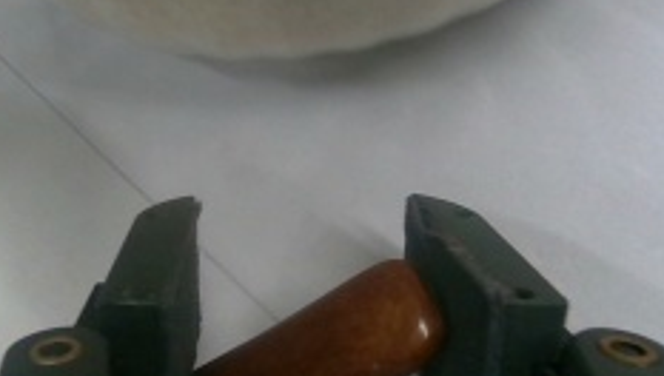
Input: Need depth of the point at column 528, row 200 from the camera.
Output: It's 12.4 centimeters away.
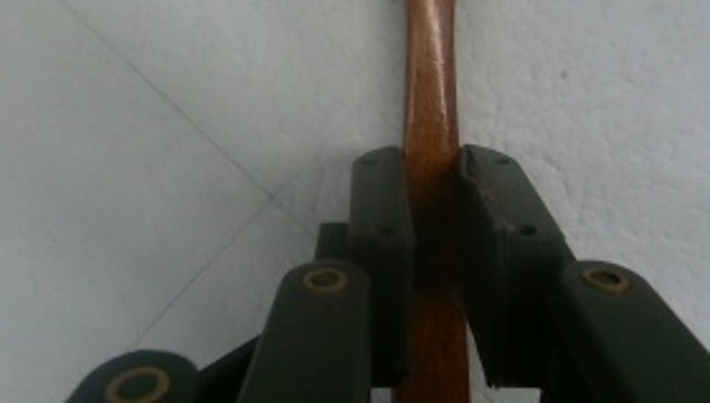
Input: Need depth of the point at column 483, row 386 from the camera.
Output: It's 11.3 centimeters away.
